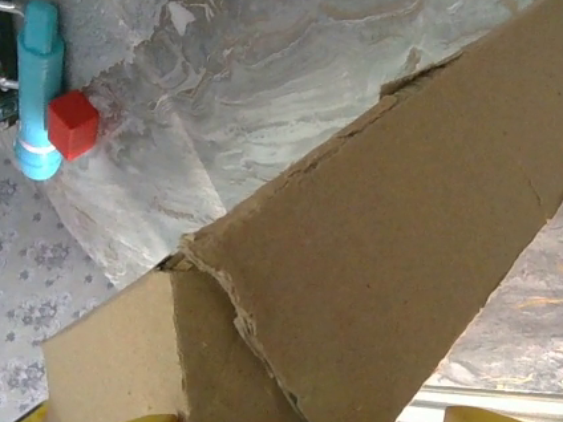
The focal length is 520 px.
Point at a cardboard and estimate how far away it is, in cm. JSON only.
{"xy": [298, 320], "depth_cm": 9.5}
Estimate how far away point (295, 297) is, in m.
0.096
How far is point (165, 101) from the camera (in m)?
0.364
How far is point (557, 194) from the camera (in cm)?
14.5
